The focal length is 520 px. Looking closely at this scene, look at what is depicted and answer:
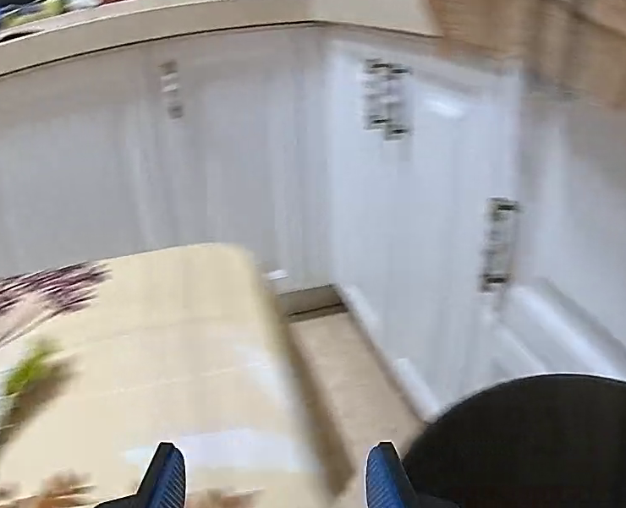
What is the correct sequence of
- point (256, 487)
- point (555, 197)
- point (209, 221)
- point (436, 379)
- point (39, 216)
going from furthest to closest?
point (209, 221), point (39, 216), point (436, 379), point (555, 197), point (256, 487)

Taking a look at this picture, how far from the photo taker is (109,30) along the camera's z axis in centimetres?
86.1

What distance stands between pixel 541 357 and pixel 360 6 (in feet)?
1.925

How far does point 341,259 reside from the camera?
1.220 metres

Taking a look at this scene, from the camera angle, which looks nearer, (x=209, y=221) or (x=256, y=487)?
(x=256, y=487)

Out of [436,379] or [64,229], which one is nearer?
[436,379]

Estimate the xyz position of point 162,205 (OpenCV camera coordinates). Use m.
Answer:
(-0.318, -0.108, 1.082)

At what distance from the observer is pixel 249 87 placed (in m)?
1.019

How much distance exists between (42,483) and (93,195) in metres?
0.929

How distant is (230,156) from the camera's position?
107.7 centimetres

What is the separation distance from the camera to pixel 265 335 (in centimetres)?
26.5

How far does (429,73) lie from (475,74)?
4.37 inches

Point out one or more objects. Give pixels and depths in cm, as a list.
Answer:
- cabinet doors (73,164): 97.2 cm

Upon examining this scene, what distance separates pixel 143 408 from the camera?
0.724ft

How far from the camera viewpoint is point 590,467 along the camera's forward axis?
0.325 metres

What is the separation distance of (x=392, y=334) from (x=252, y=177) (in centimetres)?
44.6

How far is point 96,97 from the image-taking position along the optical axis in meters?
0.929

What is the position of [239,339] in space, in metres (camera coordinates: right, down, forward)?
(-0.037, 0.043, 0.262)
